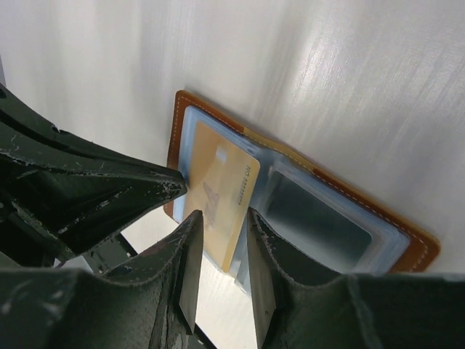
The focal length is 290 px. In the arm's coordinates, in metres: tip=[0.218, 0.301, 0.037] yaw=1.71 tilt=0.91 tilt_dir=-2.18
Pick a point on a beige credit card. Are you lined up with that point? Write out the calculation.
Beige credit card: pixel (223, 172)
Going straight down, the gripper lands at: (245, 206)
Offset right in the picture ≈ -0.017 m
Offset up in the picture ≈ 0.017 m
Picture right, in the arm's axes = (cos(yaw), sin(yaw)) = (cos(1.71), sin(1.71)) = (-0.139, 0.990)
Picture up, in the arm's axes = (-sin(yaw), cos(yaw)) = (-0.990, -0.139)
Move = offset right × picture right + offset up × picture up = -0.017 × (-0.139, 0.990) + 0.017 × (-0.990, -0.139) = (-0.014, -0.019) m
New position = tip + move = (0.218, 0.301) + (-0.014, -0.019) = (0.204, 0.282) m
Length of the move = √((-0.014)² + (-0.019)²) = 0.024 m
Lined up (within 0.02 m)? 0.024 ≥ 0.02, so no
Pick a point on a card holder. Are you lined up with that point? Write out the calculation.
Card holder: pixel (327, 217)
Going straight down, the gripper lands at: (245, 206)
Offset right in the picture ≈ 0.047 m
Offset up in the picture ≈ 0.008 m (measured parallel to the ground, though from here the point appears below the landing spot)
Picture right, in the arm's axes = (cos(yaw), sin(yaw)) = (cos(1.71), sin(1.71)) = (-0.139, 0.990)
Picture up, in the arm's axes = (-sin(yaw), cos(yaw)) = (-0.990, -0.139)
Move = offset right × picture right + offset up × picture up = 0.047 × (-0.139, 0.990) + 0.008 × (-0.990, -0.139) = (-0.014, 0.045) m
New position = tip + move = (0.218, 0.301) + (-0.014, 0.045) = (0.204, 0.346) m
Length of the move = √((-0.014)² + 0.045²) = 0.047 m
Lined up (within 0.02 m)? 0.047 ≥ 0.02, so no
